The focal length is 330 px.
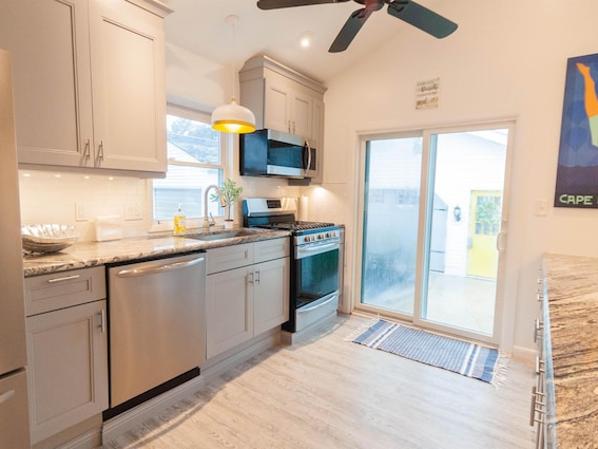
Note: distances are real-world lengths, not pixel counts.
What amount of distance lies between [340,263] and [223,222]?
4.45 ft

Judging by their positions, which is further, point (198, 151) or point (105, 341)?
point (198, 151)

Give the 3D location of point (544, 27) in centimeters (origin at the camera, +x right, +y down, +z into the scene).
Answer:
(191, -153, 253)

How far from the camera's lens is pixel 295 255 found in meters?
2.99

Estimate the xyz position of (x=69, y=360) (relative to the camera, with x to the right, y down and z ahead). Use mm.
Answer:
(-1108, 657, 1647)

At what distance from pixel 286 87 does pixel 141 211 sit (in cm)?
178

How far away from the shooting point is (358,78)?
3.51 metres

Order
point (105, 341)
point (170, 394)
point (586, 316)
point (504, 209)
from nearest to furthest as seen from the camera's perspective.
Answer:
point (586, 316) → point (105, 341) → point (170, 394) → point (504, 209)

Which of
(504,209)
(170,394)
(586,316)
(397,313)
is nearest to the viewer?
(586,316)

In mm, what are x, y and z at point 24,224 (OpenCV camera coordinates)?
(-1574, 0, 1971)

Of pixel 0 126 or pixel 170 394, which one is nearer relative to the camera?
pixel 0 126

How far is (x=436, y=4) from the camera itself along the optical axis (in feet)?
9.69

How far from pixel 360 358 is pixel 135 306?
179 cm

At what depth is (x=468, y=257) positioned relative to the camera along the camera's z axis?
314cm

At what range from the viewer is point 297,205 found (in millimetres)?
4001

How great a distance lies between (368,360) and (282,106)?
96.0 inches

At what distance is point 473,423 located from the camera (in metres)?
1.97

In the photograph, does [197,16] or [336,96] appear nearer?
[197,16]

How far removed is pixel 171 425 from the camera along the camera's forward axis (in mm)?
1982

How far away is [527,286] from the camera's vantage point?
271cm

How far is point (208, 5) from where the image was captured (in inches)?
95.7

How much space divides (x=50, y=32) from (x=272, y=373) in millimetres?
2499

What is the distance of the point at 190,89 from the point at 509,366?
3450 millimetres
